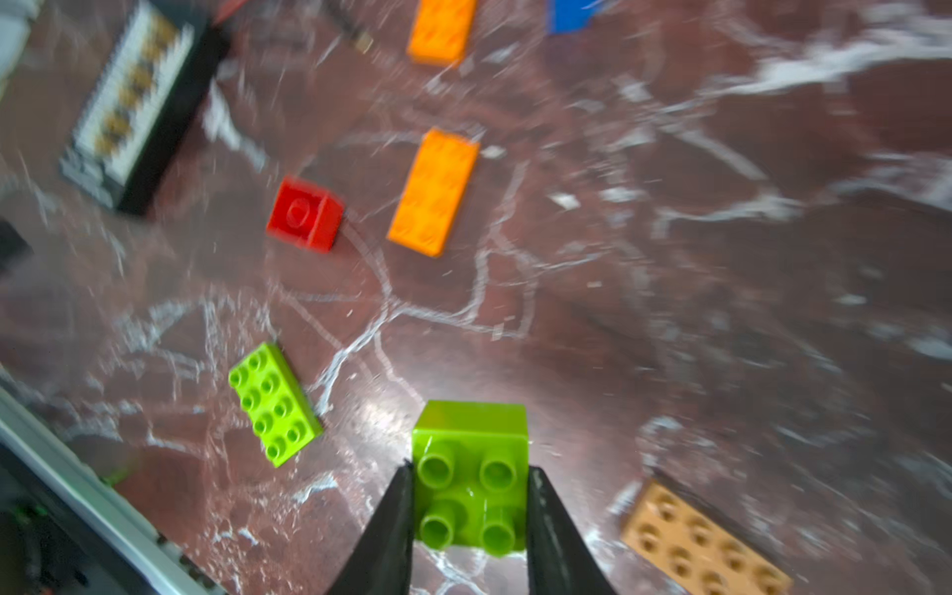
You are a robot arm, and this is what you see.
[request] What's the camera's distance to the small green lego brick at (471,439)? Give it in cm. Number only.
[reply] 8.8
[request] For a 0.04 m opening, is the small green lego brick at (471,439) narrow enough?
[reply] Yes.
